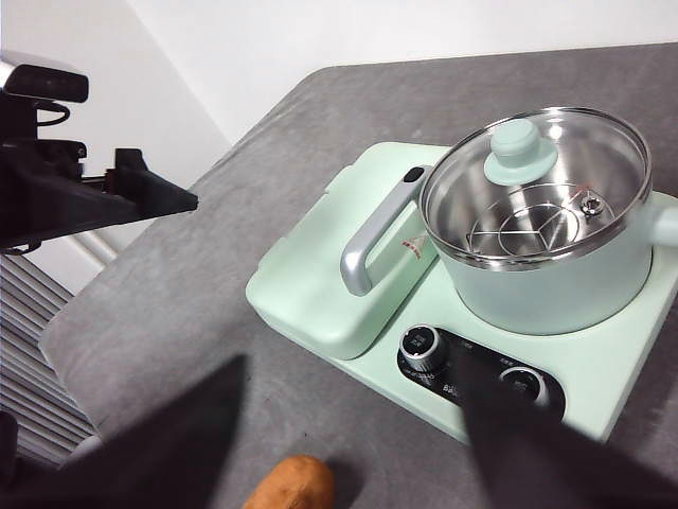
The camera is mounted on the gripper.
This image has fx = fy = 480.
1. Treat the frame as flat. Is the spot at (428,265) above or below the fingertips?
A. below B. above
B. above
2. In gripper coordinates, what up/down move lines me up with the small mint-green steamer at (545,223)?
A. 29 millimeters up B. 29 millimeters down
B. 29 millimeters down
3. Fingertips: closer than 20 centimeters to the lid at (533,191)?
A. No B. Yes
A. No
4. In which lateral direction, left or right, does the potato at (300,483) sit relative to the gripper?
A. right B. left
B. left
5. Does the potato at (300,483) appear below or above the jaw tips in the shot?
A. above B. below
B. below
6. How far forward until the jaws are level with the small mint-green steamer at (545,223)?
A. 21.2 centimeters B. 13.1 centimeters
A. 21.2 centimeters
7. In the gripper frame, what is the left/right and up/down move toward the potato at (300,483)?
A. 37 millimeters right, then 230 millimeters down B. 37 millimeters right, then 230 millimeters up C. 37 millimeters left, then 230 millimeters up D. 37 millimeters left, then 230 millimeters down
D. 37 millimeters left, then 230 millimeters down
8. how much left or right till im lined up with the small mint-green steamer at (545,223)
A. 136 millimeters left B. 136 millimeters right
B. 136 millimeters right
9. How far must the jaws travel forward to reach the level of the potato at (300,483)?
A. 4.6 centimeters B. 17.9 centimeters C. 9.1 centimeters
B. 17.9 centimeters
